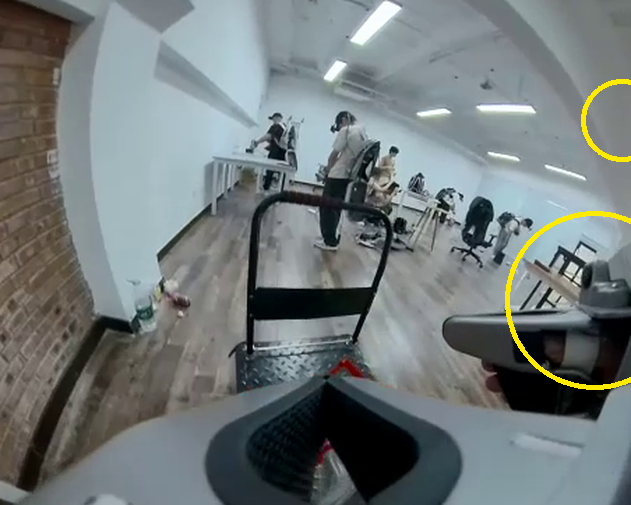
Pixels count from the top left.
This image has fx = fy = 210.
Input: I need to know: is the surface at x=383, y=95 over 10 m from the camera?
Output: nope
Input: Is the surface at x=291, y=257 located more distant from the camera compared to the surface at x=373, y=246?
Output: nope
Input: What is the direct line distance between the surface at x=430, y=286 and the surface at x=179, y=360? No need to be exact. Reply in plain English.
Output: My estimate is 2.3 m.
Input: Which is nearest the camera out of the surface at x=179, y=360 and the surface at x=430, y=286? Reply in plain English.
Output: The surface at x=179, y=360 is closest.
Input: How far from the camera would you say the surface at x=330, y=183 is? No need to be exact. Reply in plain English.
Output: About 2.1 m from the camera.
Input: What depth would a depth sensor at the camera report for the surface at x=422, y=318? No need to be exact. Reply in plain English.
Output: Roughly 1.5 m.
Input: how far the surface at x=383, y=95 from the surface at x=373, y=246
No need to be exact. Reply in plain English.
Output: Close to 4.4 m.
